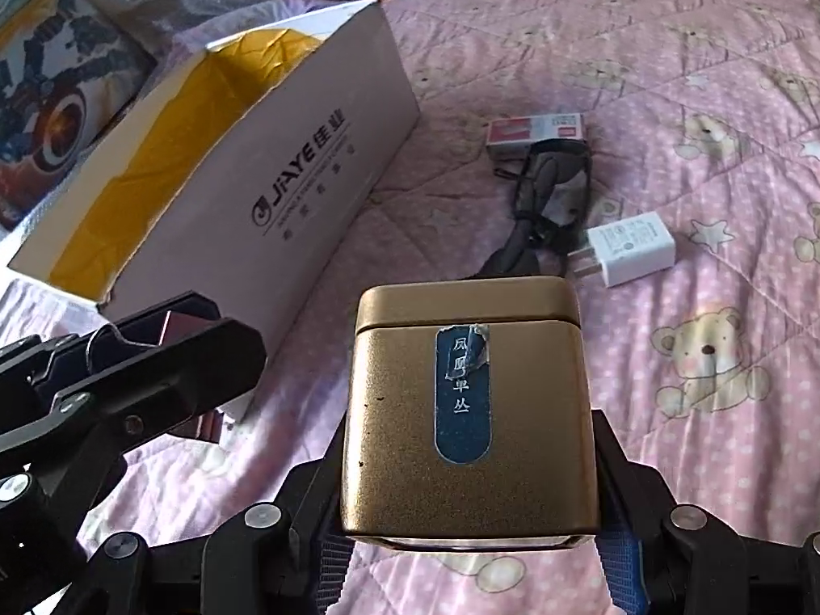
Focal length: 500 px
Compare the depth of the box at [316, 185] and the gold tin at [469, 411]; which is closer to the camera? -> gold tin
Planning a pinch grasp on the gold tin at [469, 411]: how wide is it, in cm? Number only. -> 4.4
